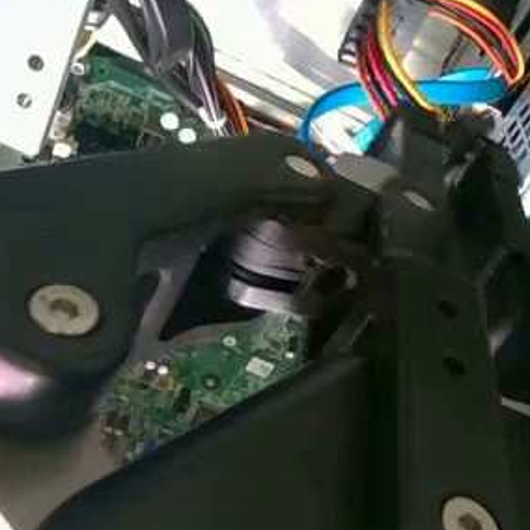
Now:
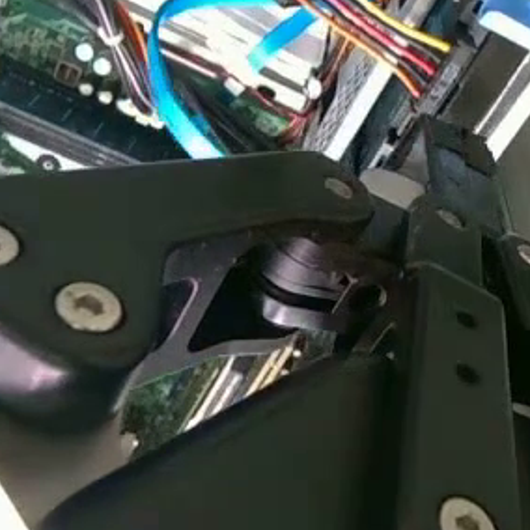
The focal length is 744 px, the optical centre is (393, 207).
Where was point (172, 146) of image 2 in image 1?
hidden
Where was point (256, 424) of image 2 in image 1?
on the gripper
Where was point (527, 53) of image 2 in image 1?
out of view
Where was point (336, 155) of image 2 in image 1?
hidden
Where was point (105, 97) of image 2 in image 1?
hidden
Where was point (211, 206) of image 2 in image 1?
on the gripper
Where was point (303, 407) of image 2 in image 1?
on the gripper
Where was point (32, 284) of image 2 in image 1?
on the gripper
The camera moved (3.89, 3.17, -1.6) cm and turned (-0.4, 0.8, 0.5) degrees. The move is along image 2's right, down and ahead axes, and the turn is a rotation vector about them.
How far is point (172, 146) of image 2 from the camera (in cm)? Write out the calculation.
Match in image 1: hidden, so can't triangulate
Depth by eye ≈ 35.6 cm
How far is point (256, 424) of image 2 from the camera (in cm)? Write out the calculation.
Match in image 1: it moves with the camera, so can't triangulate
Depth by eye ≈ 7.2 cm
